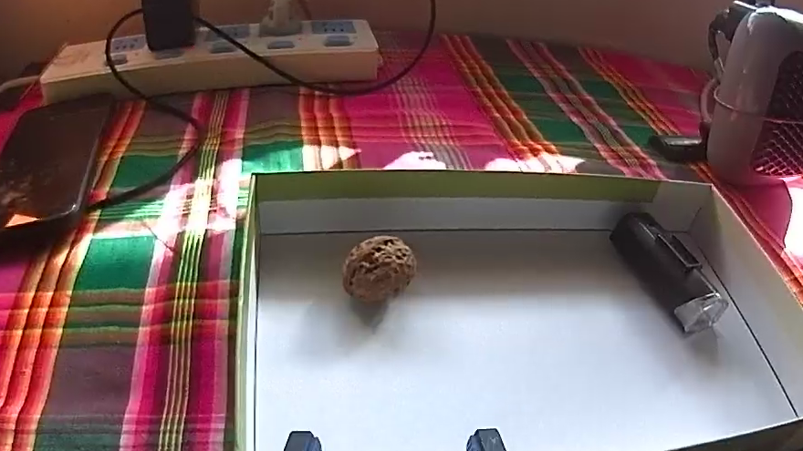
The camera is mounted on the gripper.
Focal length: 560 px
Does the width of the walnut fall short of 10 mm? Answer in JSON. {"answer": false}
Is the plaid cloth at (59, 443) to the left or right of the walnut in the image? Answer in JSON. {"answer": "left"}
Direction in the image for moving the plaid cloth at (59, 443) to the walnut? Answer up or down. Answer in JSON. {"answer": "up"}
